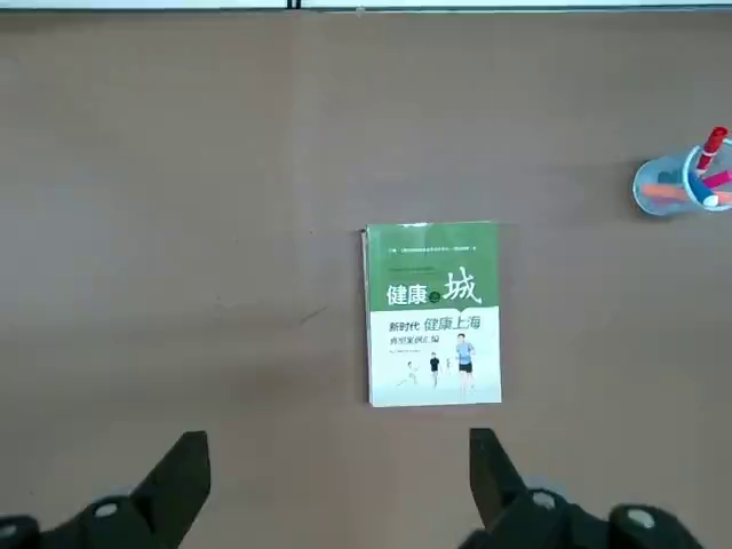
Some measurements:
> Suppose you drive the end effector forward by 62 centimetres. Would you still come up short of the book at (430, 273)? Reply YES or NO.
NO
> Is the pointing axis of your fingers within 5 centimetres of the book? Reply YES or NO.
NO
